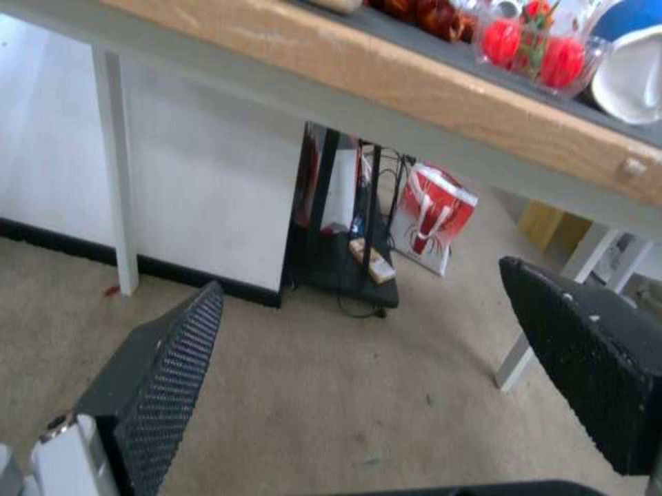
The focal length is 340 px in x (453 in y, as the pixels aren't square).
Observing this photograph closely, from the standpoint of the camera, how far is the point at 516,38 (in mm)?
227

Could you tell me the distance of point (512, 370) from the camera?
3.523ft

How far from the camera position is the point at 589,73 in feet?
0.757

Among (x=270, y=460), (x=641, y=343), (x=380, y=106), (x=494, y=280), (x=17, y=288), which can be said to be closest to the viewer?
(x=641, y=343)

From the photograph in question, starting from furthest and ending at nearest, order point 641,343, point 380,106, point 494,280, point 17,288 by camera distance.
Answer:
point 494,280 > point 17,288 > point 380,106 > point 641,343

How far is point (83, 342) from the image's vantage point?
81.5 cm

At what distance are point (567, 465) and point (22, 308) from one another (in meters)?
1.512

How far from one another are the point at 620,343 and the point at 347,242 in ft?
3.986

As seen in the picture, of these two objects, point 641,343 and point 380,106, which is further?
point 380,106

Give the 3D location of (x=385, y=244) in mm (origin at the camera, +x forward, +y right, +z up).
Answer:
(1359, 216, 30)

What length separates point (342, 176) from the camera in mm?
1128

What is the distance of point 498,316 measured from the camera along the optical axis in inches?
55.08

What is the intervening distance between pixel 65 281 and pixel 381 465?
921mm

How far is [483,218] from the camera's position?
6.744 feet

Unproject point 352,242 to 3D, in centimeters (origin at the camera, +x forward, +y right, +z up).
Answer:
(128.4, 7.8, 3.7)

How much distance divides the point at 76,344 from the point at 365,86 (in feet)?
3.032

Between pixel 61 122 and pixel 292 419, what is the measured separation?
79.7 cm

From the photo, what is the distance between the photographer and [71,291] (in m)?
0.897

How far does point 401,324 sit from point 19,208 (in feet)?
3.868

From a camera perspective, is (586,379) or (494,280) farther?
(494,280)

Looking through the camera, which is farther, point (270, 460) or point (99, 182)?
point (99, 182)

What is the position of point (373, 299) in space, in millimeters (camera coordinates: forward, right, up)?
(1132, 141, -112)

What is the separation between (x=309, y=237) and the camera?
1.090 m
